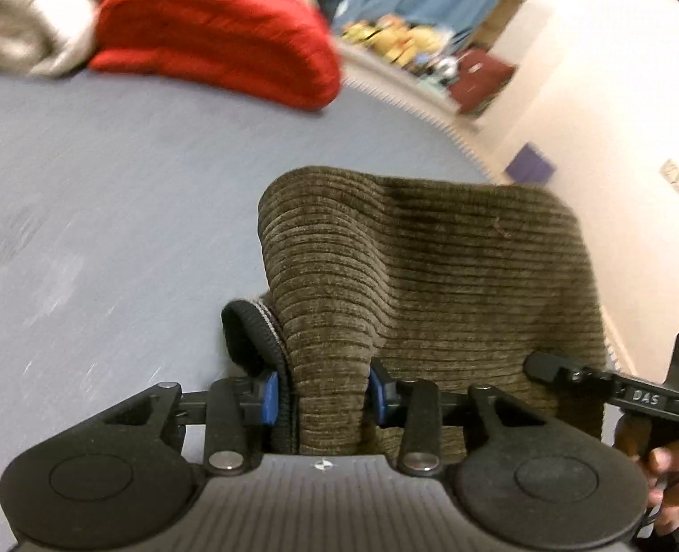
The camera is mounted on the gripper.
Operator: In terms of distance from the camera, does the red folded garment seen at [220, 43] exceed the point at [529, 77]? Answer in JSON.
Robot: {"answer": false}
